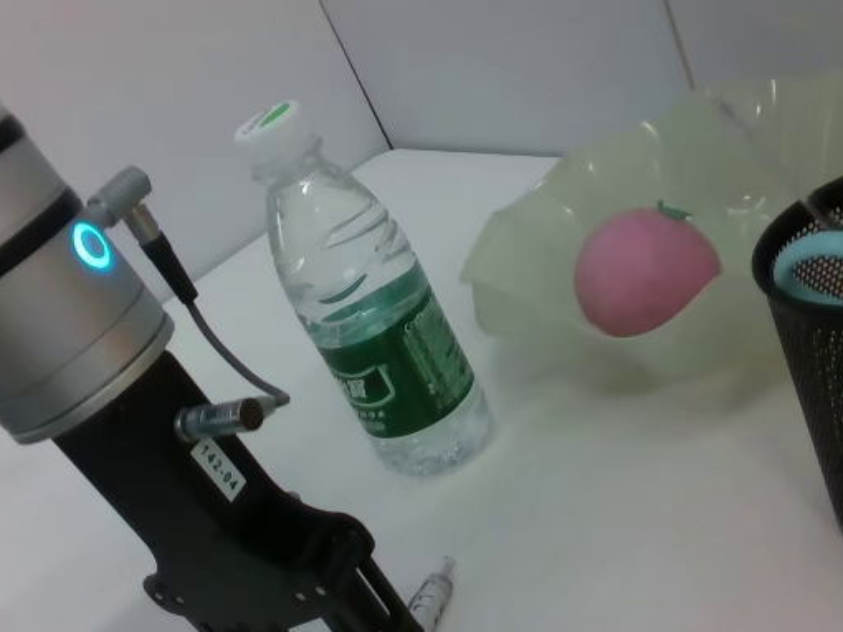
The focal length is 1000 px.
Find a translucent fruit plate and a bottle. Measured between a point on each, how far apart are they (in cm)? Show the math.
Translucent fruit plate: at (529, 248), depth ≈ 53.4 cm
Bottle: at (381, 331), depth ≈ 43.3 cm
Gap across the image ≈ 9.5 cm
Depth gap = 53.4 - 43.3 = 10.1 cm
Total distance = √(gap across the image² + depth gap²) = √(9.5² + 10.1²) = 13.9 cm
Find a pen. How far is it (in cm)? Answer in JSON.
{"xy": [432, 596], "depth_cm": 40.3}
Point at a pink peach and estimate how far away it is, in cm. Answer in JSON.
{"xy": [645, 265], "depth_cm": 44.3}
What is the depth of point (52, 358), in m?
0.277
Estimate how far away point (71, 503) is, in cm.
64.3
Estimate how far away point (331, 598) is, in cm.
31.1
